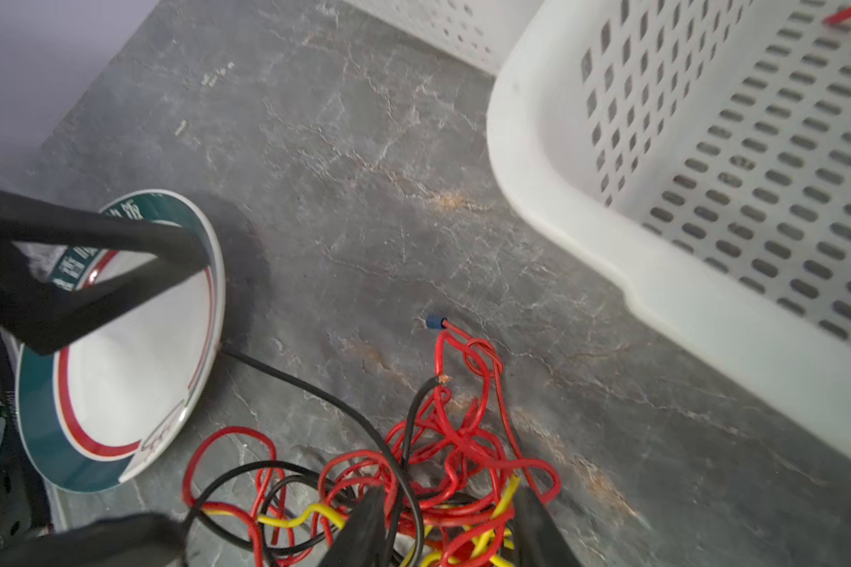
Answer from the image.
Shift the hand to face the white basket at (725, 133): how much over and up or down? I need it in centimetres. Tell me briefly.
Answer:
Roughly 13.9 cm to the right and 7.9 cm up.
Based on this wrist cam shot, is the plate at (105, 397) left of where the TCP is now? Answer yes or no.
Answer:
Yes
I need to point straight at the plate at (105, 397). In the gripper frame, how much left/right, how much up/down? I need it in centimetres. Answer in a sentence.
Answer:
The alignment correction needed for the plate at (105, 397) in the tool frame is 25.1 cm to the left and 8.9 cm down.
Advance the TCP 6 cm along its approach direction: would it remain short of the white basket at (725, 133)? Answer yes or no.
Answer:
Yes
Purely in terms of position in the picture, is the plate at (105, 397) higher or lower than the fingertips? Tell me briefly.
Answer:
In the picture, the plate at (105, 397) appears higher than the fingertips.
